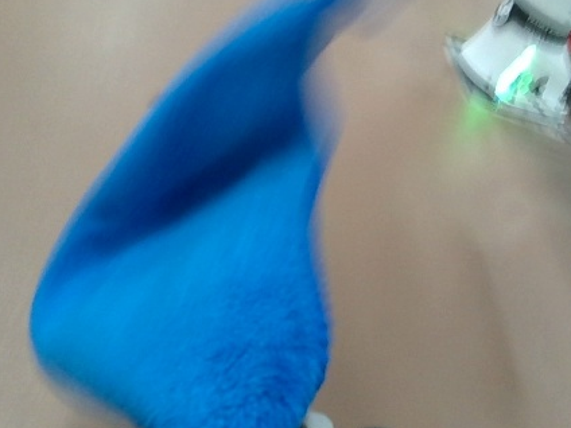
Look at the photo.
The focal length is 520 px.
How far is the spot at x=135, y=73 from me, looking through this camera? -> 0.592 meters.
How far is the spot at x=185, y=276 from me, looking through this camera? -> 0.148 meters.
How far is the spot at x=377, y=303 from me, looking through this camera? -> 0.525 meters.
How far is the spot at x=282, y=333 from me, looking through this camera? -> 0.132 meters.
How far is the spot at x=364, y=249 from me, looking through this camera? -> 0.563 meters.
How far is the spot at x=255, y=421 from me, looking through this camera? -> 0.116 meters.
